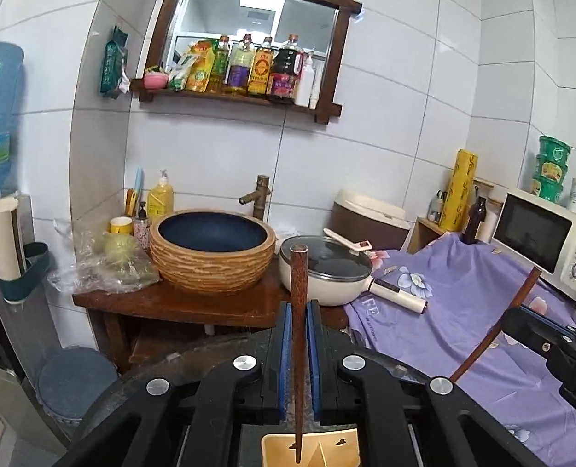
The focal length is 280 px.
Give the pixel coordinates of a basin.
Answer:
[212,248]

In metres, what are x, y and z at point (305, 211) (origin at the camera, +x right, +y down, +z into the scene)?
(0.068, -0.090, 1.134)

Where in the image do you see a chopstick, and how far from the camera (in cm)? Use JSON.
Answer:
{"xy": [299, 295], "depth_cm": 11.6}

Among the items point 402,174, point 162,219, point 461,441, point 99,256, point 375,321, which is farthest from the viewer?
point 402,174

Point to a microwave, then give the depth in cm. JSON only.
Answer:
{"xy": [541, 239], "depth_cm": 65.8}

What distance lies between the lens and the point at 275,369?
0.076m

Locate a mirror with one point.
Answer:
(252, 28)

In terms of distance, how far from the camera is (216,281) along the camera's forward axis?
0.703 meters

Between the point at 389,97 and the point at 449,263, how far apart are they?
0.708 metres

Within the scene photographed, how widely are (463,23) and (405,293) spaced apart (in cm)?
133.7

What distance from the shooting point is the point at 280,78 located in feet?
2.684

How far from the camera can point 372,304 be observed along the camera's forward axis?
2.608 ft

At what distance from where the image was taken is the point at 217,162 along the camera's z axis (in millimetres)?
1005

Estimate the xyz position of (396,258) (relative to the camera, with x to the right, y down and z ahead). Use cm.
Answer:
(36.7, 8.3, 90.5)

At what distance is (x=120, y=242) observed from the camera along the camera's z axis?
0.736 meters

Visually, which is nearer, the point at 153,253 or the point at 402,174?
the point at 153,253

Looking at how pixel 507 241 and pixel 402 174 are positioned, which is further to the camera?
pixel 402 174

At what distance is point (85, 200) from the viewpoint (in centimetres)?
66.4

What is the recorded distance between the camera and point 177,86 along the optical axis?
2.585ft

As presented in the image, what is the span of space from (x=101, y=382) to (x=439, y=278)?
1.177m

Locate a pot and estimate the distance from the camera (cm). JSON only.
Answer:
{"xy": [323, 270], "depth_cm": 74.6}

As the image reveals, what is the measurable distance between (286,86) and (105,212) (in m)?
0.732
